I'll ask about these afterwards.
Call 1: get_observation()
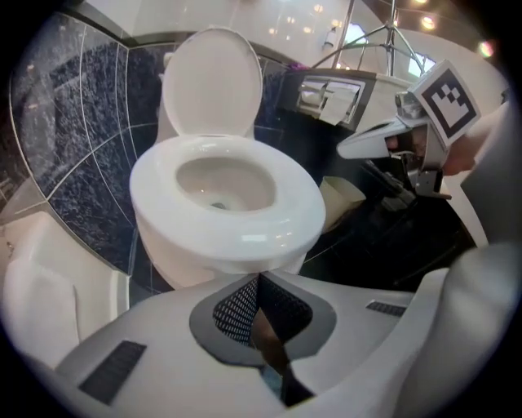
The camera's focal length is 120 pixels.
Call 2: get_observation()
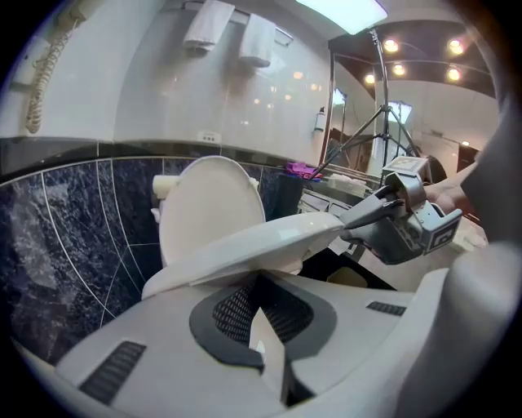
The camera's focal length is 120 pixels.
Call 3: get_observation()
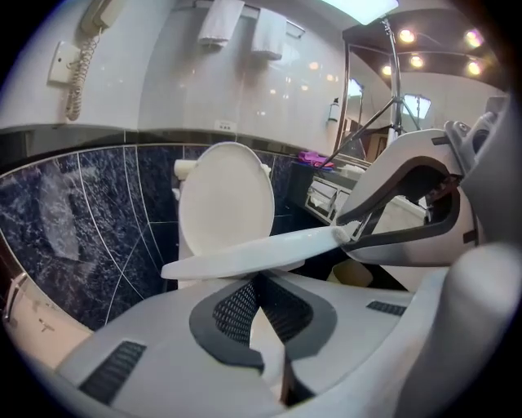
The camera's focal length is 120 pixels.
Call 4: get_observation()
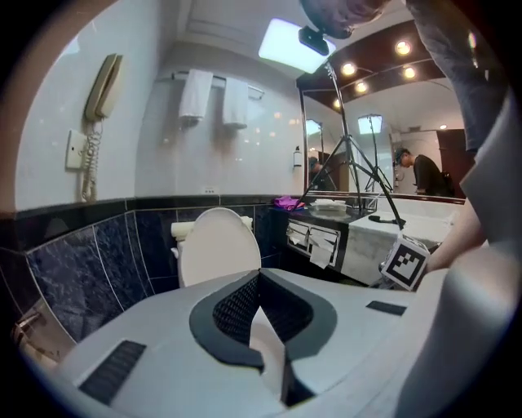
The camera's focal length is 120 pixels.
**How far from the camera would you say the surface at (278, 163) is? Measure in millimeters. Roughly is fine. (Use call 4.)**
861 mm

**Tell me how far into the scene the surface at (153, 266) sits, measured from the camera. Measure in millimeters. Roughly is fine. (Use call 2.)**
523 mm

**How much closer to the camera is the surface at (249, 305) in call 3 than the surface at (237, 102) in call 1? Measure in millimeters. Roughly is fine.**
287 mm

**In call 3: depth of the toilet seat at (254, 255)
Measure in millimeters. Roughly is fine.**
78 mm

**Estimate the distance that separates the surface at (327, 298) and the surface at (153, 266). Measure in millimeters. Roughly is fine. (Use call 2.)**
820 mm

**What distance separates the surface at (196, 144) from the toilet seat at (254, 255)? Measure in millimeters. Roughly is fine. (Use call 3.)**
584 mm

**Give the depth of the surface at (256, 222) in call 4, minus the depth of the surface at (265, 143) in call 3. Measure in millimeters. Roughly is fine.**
222 mm

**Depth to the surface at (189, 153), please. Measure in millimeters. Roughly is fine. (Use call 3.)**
493 mm

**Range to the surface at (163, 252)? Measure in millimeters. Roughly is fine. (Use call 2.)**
296 mm

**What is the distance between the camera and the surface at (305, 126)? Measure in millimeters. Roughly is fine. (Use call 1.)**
738 mm

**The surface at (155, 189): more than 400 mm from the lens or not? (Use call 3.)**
Yes

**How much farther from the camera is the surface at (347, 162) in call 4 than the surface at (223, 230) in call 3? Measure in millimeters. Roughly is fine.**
82 mm

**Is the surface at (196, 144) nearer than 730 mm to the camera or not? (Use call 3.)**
Yes

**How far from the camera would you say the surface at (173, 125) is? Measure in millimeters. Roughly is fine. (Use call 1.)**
317 mm

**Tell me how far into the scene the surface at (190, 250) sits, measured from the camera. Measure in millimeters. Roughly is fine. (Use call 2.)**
346 mm

